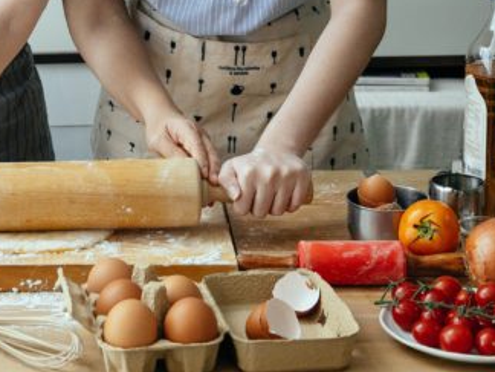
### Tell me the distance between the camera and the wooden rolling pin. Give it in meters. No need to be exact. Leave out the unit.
1.9

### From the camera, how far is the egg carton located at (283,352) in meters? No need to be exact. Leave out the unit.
1.7

